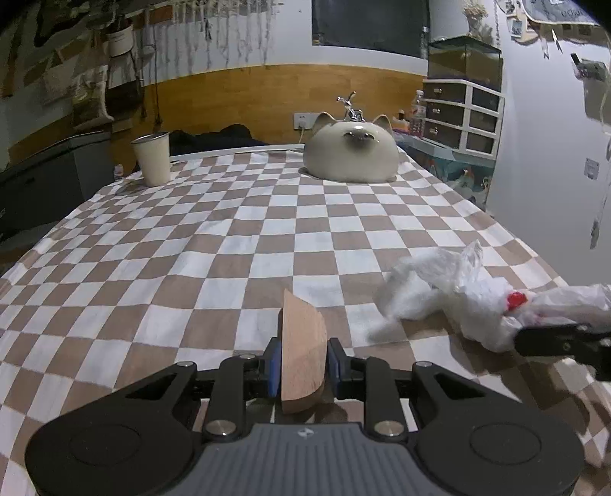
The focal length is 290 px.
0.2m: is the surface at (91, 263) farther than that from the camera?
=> yes
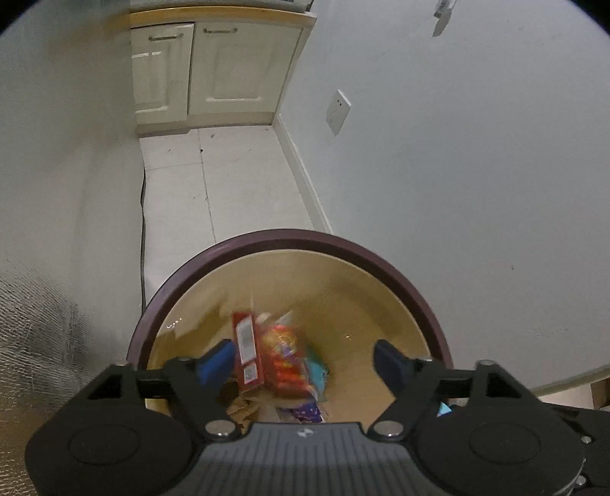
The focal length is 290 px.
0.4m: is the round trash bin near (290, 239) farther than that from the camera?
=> no
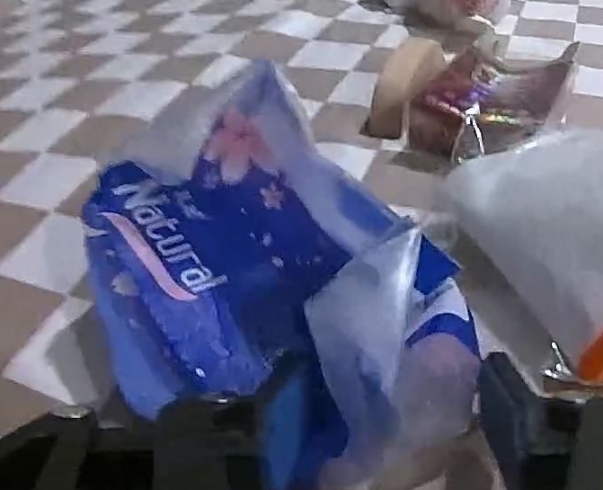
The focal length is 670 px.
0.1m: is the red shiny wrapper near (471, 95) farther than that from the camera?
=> yes
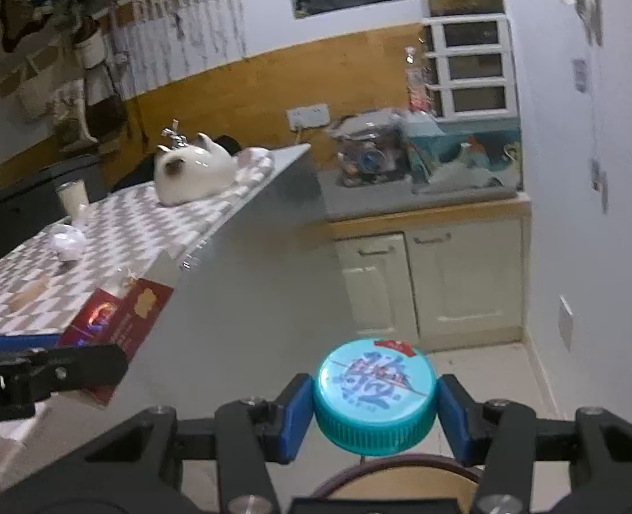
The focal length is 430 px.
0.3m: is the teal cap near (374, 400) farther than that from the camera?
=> no
